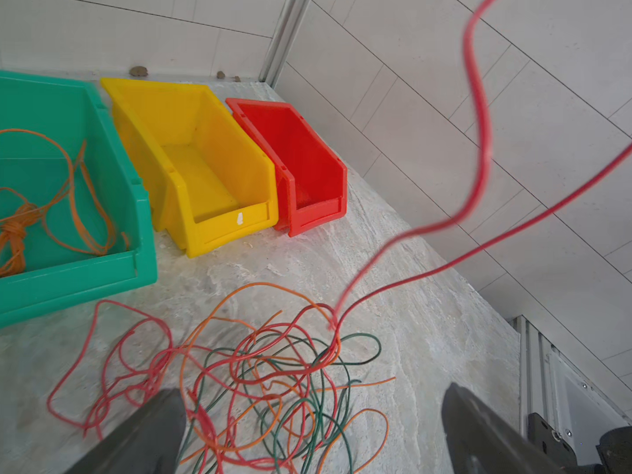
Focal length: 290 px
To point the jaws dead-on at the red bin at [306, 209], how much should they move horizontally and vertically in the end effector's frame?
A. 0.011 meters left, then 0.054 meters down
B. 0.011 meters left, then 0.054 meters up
A. 0.011 meters left, then 0.054 meters down
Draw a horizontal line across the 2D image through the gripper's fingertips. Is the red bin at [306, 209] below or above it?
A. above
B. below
A. above
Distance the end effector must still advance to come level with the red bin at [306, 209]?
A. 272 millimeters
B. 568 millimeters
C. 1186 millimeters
A. 272 millimeters
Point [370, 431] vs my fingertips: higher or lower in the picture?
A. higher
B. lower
B. lower
